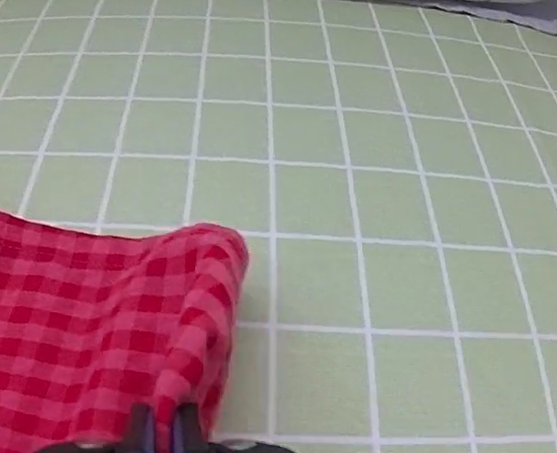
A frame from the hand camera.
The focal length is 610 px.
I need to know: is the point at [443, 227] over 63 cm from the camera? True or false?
false

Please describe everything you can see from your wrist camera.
A red and pink checked cloth lies at the lower left, with dark gripper tips at the bottom edge by its folded side. Beneath it is a pale green surface with a grid of white lines, mostly empty on the right. A bit of grayish material shows at the top right edge.

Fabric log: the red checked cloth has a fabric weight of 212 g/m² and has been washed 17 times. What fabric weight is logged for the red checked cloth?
212 g/m²

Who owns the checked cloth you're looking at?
Can't tell from the photo.

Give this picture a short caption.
Red checked cloth on a green grid surface

